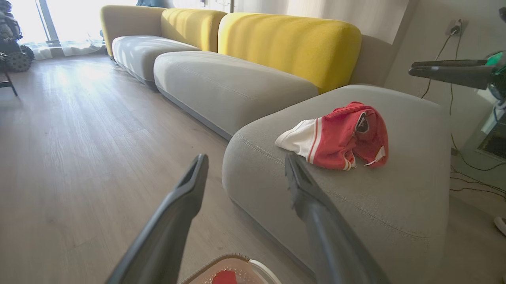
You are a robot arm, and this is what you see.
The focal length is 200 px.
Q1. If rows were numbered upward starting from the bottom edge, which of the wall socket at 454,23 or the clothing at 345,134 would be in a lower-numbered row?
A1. the clothing

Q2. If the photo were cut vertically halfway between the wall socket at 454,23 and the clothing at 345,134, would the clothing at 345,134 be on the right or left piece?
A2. left

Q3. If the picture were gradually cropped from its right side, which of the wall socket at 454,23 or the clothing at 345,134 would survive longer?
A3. the clothing

